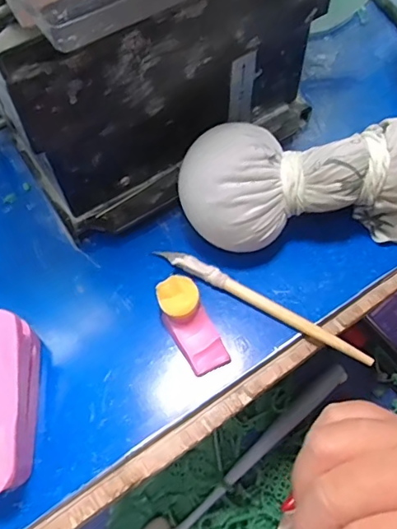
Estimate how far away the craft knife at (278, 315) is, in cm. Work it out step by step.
Edges: (164, 252), (374, 363)
True size parallel to the image plane ≈ 11.9 cm
Size in the image = √((374 - 164)² + (363 - 252)²) = 238 px
Focal length ≈ 510 px
Depth = focal length × true size / size in the image = 510 × 11.9 / 238 = 25.5 cm
